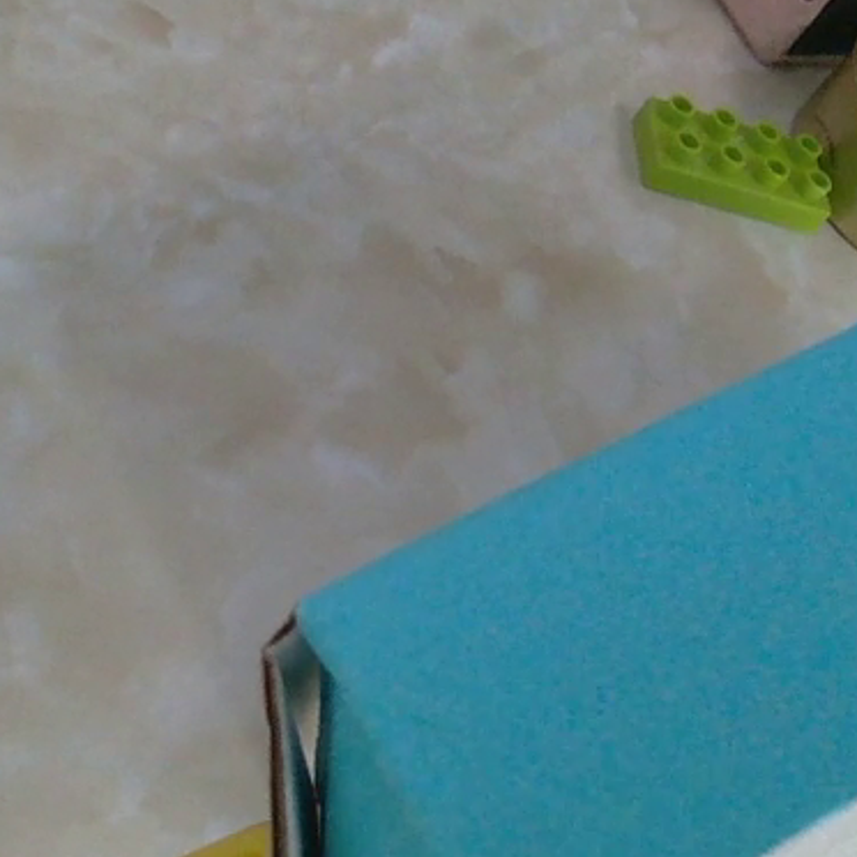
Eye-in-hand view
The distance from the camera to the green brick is 0.279 m.
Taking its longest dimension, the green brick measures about 0.066 m.
